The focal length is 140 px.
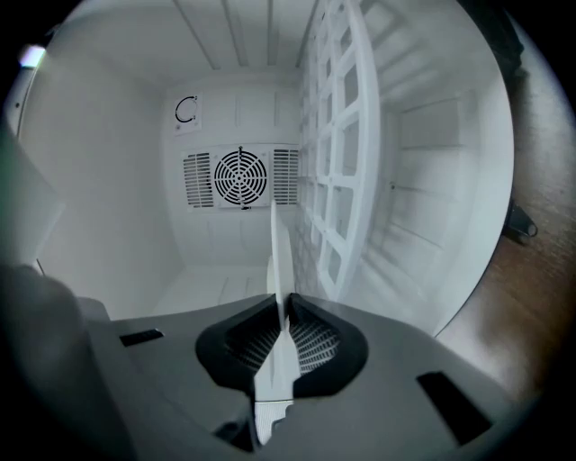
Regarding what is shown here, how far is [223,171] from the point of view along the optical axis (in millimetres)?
183

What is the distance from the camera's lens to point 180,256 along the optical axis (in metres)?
0.23

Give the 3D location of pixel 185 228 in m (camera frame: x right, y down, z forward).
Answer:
(-0.183, -0.004, 0.207)

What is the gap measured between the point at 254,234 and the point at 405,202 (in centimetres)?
26.0

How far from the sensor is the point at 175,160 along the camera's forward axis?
0.528ft

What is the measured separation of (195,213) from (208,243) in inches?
2.29

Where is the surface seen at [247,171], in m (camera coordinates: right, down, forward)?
(-0.060, -0.088, 0.187)

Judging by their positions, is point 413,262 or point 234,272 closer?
point 413,262

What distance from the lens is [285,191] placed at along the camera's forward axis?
0.686 ft

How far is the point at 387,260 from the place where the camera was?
0.712 feet

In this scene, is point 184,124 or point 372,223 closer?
point 184,124

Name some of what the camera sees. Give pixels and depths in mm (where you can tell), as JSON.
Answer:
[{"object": "fan grille", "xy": [240, 177], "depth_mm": 187}, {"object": "white plate", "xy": [276, 260]}, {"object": "wire rack", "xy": [346, 163]}]

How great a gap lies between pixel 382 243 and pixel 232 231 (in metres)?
0.28

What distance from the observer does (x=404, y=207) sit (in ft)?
0.59

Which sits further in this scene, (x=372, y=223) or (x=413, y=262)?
(x=372, y=223)

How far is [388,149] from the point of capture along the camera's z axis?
192 millimetres

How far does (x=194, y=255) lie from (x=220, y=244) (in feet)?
0.20

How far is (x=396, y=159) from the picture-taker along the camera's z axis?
0.594ft
